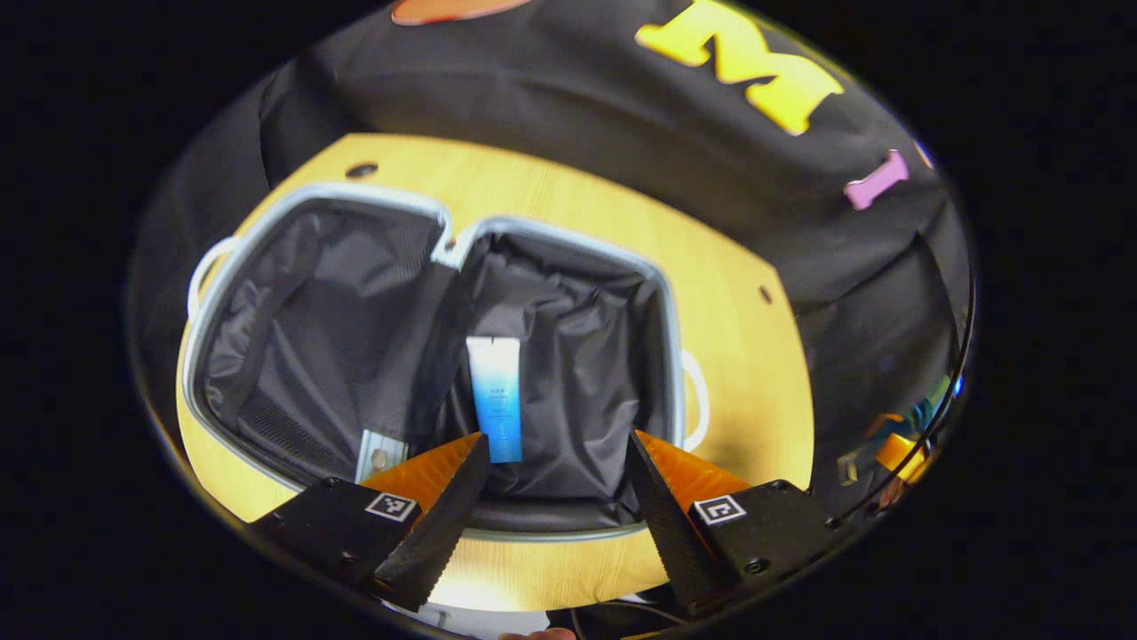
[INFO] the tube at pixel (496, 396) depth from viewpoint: 22 centimetres
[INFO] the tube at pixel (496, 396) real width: 4 centimetres
